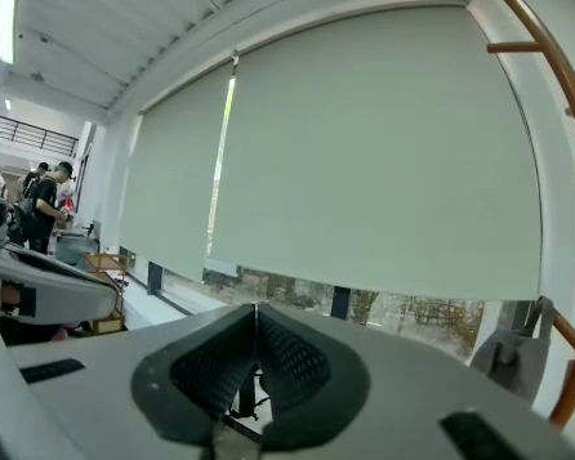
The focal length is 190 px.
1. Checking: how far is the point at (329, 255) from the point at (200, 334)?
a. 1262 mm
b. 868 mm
b
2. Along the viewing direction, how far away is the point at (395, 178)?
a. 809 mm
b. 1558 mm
a
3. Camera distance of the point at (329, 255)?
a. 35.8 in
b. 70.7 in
a
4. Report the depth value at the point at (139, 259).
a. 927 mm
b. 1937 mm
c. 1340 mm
b
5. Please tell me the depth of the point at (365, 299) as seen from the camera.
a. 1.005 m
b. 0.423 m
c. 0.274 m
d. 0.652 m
a
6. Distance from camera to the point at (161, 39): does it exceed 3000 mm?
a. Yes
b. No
b
